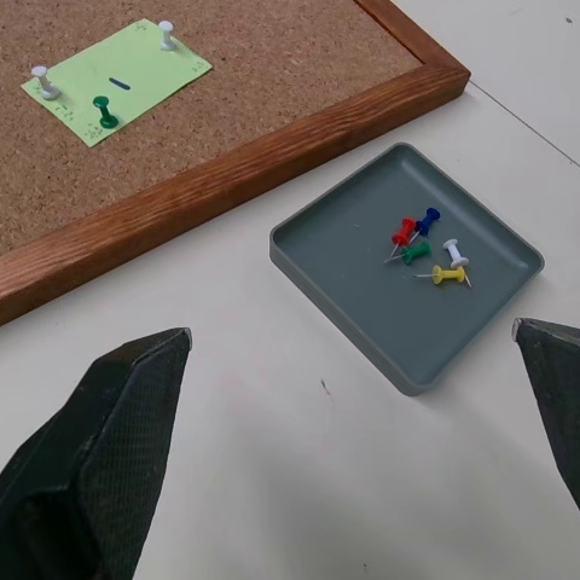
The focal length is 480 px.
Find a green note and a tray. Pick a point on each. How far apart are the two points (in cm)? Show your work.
Green note: at (115, 81), depth ≈ 22.7 cm
Tray: at (329, 254), depth ≈ 21.4 cm
Gap across the image ≈ 13.3 cm
Depth gap = 22.7 - 21.4 = 1.3 cm
Total distance = √(gap across the image² + depth gap²) = √(13.3² + 1.3²) = 13.4 cm
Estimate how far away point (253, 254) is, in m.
0.213
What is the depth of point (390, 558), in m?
0.167
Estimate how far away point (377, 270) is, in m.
0.216
